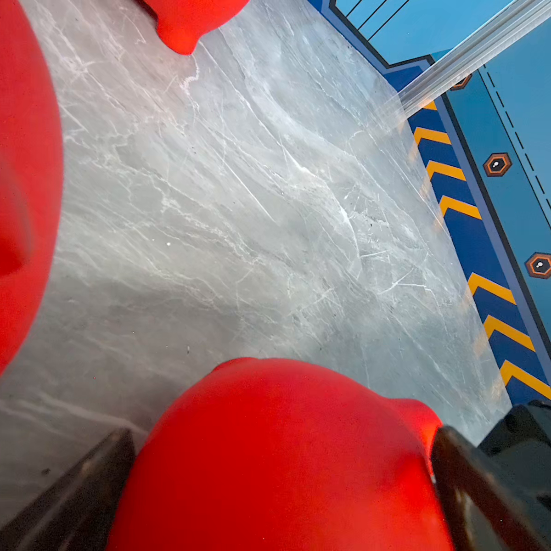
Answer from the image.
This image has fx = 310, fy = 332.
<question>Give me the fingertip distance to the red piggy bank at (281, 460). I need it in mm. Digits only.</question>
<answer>26</answer>
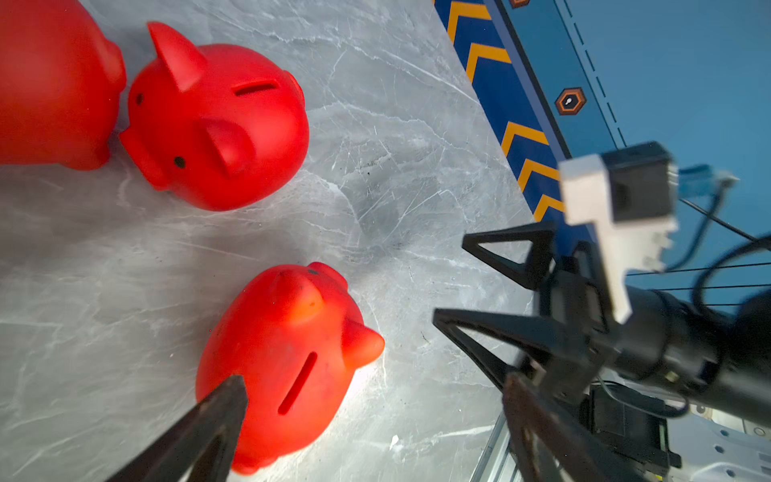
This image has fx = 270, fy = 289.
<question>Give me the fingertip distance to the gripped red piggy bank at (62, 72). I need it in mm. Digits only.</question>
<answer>208</answer>
